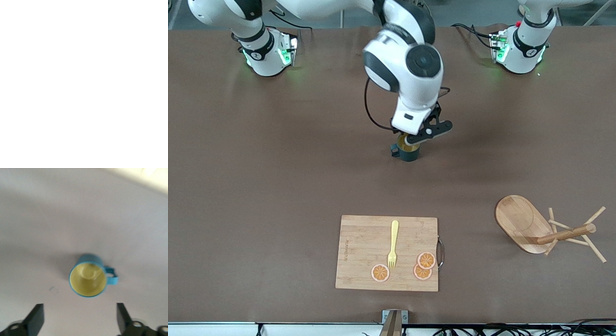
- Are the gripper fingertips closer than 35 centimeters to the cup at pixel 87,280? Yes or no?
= Yes
